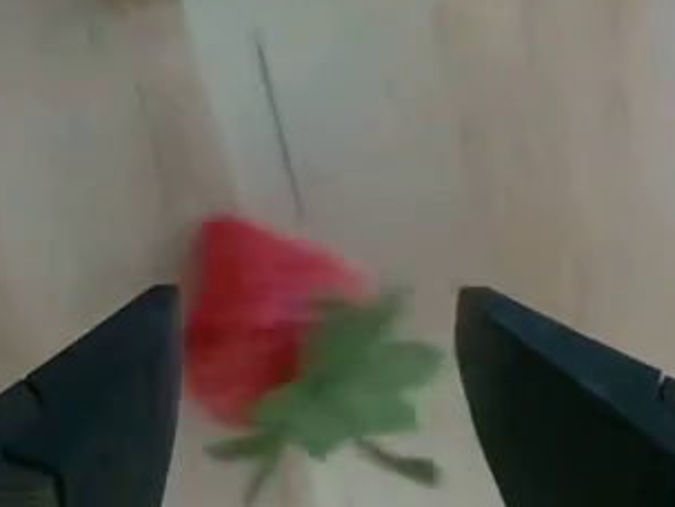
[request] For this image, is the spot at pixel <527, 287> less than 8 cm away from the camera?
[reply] no
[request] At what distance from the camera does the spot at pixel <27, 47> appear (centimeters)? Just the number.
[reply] 12.9
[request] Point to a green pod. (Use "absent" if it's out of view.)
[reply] absent
